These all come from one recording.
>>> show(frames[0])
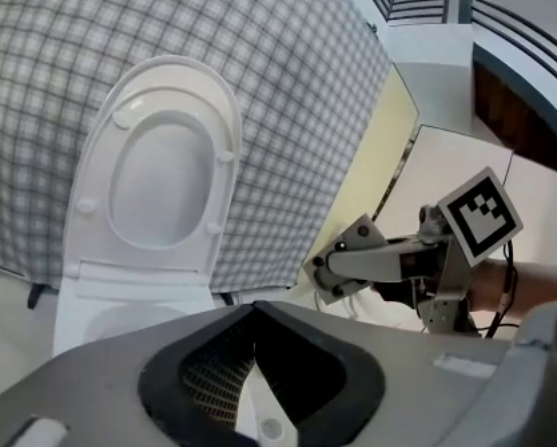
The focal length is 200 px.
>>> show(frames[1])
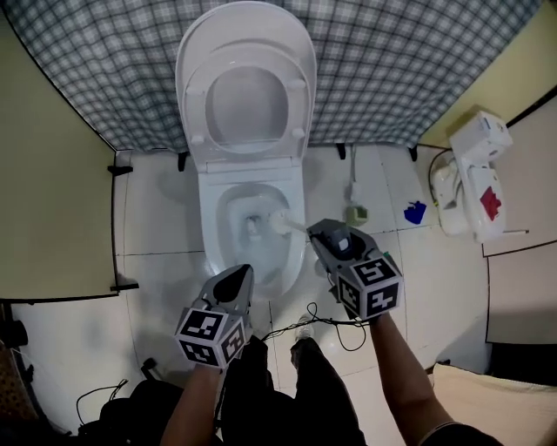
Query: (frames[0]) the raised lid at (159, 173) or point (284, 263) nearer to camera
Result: The raised lid at (159, 173)
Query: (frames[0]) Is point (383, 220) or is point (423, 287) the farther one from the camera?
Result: Point (383, 220)
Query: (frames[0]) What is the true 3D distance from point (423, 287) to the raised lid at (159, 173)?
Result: 0.521 m
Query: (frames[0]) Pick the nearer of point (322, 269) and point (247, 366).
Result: Point (247, 366)
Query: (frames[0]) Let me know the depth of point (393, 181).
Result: 1.769 m
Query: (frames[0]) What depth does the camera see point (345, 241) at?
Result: 0.231 m
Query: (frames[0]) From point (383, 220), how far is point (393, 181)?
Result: 0.372 m
